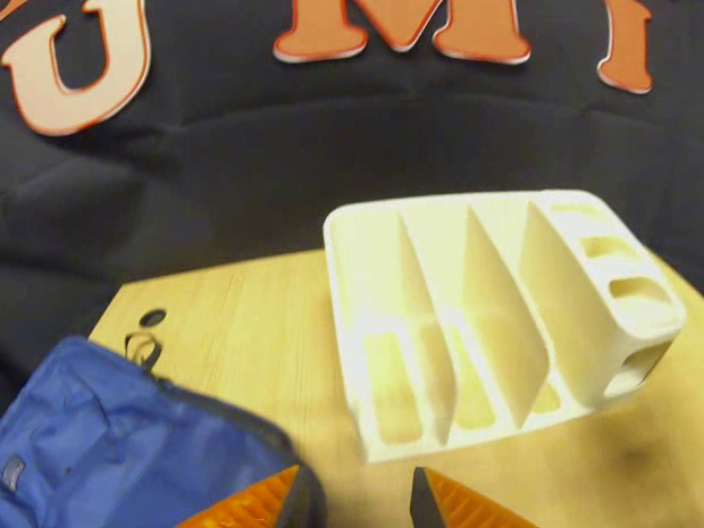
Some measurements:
Compare pixel x=550, y=228 with pixel x=149, y=209: which one is closer to the camera? -> Pixel x=550, y=228.
Compare pixel x=620, y=137 with pixel x=91, y=346: which one is closer to the camera? -> Pixel x=91, y=346.
Compute the depth of pixel x=329, y=147 in camera coordinates. (in millimeters) No need to be exact. -> 539 mm.
What's the distance to pixel x=235, y=206 from the camera position (millimeters)? No need to be exact. -> 597 mm.
